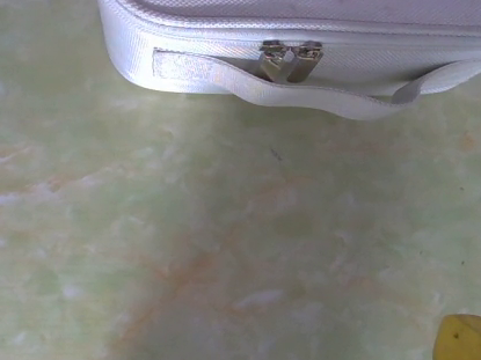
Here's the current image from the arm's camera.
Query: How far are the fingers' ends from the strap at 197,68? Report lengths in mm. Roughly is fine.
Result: 167 millimeters
